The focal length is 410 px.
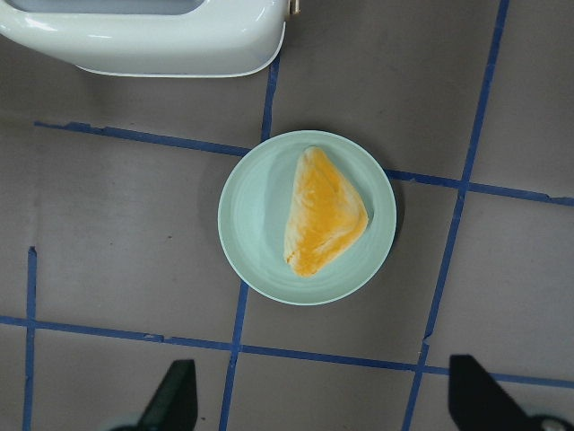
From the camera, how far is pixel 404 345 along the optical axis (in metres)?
0.525

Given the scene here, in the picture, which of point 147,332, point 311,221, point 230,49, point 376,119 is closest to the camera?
point 230,49

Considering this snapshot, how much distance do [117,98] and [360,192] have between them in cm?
28.6

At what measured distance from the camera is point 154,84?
446mm

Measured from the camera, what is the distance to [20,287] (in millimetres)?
482

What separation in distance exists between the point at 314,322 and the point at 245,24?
0.352 metres

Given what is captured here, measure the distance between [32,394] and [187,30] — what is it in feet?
1.592

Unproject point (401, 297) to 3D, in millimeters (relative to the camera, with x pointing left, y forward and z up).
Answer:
(-134, 512, -105)

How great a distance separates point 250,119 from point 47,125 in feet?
0.722

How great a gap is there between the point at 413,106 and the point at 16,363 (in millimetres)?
561

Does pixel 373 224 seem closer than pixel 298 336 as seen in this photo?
Yes

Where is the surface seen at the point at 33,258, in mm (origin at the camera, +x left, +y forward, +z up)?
(298, 476, -52)

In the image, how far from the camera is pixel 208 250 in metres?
0.486

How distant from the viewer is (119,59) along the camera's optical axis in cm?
33.1

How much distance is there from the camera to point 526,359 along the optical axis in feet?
1.770

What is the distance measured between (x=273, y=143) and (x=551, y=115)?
322mm

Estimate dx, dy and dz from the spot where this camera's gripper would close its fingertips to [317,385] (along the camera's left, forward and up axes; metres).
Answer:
(-0.022, 0.371, -0.161)

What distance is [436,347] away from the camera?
0.529m

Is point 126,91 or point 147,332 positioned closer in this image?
point 126,91

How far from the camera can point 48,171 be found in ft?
1.502

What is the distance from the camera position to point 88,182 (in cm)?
46.3

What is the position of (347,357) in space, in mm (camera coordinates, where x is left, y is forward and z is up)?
(-70, 524, -184)

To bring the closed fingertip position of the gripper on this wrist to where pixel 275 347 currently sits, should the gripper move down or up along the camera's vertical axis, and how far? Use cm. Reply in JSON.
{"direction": "down", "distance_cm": 10.8}

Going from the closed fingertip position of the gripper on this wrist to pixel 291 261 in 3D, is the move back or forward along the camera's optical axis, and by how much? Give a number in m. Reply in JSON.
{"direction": "forward", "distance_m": 0.300}

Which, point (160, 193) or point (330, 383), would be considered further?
point (330, 383)

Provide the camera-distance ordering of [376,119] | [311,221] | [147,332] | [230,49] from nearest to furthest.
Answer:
[230,49] → [311,221] → [376,119] → [147,332]

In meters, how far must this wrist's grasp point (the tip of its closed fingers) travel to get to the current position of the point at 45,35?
0.287
